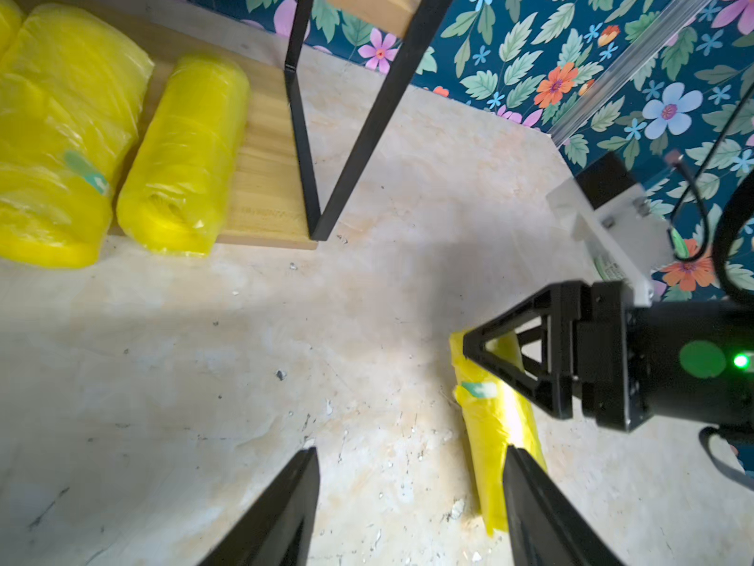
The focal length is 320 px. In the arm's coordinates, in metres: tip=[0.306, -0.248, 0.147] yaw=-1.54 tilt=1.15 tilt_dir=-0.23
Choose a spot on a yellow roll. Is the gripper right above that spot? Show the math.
Yellow roll: at (173, 199)
Where the gripper would land: (306, 492)
Error right in the image ≈ -0.110 m
Error up in the image ≈ 0.122 m
Image right, in the arm's axes = (cos(yaw), sin(yaw)) = (cos(-1.54), sin(-1.54)) = (0.031, -1.000)
Image up, in the arm's axes = (-sin(yaw), cos(yaw)) = (1.000, 0.031)
Move = error right × image right + error up × image up = -0.110 × (0.031, -1.000) + 0.122 × (1.000, 0.031) = (0.119, 0.114) m
New position = tip + move = (0.306, -0.248) + (0.119, 0.114) = (0.425, -0.134) m
Length of the move = √(0.119² + 0.114²) = 0.165 m
Lined up (within 0.02 m)? 0.165 ≥ 0.02, so no
